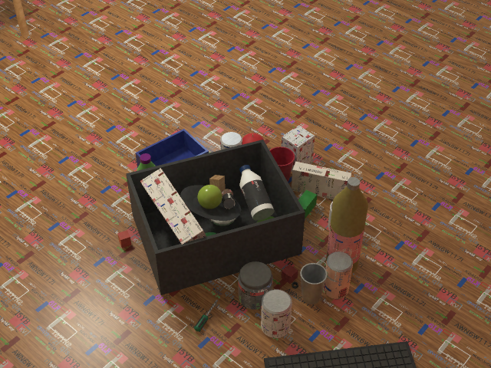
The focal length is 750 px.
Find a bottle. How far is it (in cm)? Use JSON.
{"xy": [348, 221], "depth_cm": 184.4}
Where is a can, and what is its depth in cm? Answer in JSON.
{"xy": [276, 313], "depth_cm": 177.8}
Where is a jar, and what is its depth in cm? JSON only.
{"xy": [254, 284], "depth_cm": 185.2}
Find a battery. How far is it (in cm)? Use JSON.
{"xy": [228, 198], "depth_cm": 199.1}
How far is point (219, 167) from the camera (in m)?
2.123
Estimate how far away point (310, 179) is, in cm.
216.2
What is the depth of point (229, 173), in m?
2.154
